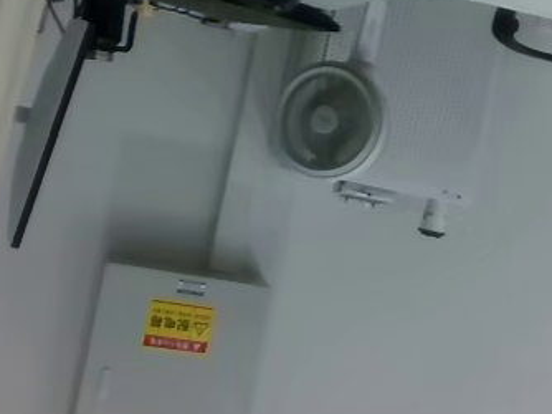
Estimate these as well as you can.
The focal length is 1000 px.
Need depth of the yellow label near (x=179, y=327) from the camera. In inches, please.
118.2

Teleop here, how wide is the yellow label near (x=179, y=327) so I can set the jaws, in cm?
19.6

